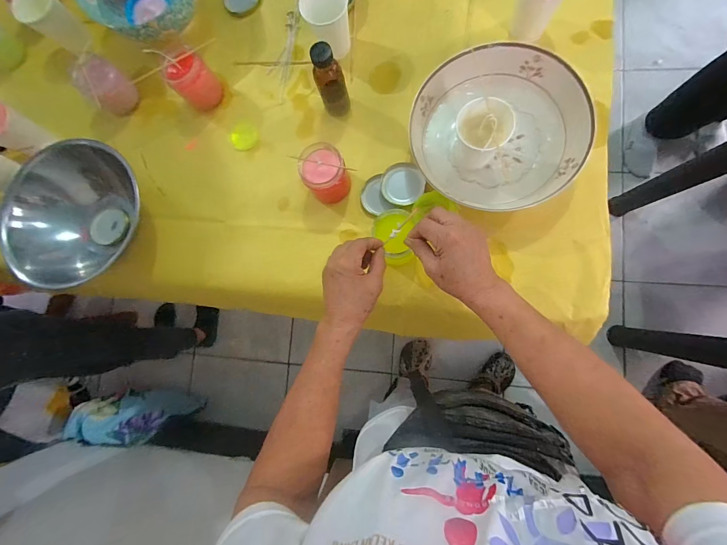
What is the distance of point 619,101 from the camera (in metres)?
1.053

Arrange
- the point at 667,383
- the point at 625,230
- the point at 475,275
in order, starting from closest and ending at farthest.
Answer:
1. the point at 475,275
2. the point at 667,383
3. the point at 625,230

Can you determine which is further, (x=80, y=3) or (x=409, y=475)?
(x=80, y=3)

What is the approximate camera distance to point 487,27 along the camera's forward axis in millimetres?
515

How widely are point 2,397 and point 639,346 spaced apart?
6.005 ft

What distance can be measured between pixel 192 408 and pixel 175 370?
155mm

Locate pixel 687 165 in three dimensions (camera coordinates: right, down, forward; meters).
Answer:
(0.847, -0.279, 0.841)

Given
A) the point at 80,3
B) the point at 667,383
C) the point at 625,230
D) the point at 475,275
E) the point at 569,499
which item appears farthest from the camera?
the point at 625,230

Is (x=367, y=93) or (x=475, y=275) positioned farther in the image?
(x=367, y=93)

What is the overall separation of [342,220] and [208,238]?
0.228 metres

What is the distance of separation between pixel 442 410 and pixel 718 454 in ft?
3.442

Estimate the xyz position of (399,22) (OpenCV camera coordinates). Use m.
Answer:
(0.060, -0.414, 0.531)

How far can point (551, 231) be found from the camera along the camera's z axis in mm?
479

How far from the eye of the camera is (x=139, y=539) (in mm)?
666

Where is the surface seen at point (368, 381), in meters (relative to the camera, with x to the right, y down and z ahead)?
(0.019, 0.424, 1.245)

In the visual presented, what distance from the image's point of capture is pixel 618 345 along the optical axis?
1015mm

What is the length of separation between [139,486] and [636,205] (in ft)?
4.966

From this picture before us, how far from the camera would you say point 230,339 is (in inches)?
48.04

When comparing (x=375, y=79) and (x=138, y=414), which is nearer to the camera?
(x=375, y=79)

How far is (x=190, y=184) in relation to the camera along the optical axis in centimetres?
54.7

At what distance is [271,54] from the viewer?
0.544 m

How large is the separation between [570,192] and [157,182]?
0.663 metres

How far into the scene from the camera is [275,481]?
321mm
